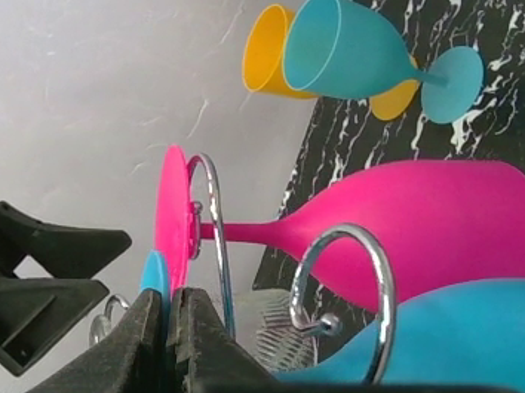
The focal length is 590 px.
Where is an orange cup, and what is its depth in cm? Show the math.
Position in the image: (270, 28)
Endpoints: (259, 14), (282, 96)
Size in pixels = √((282 − 259)² + (96 − 14)²) = 85 px
True size ≈ 8.9 cm
Distance from the camera = focal length × true size / size in pixels = 590 × 8.9 / 85 = 61.8 cm
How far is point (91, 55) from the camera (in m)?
0.694
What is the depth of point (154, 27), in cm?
70.2
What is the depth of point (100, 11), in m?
0.676
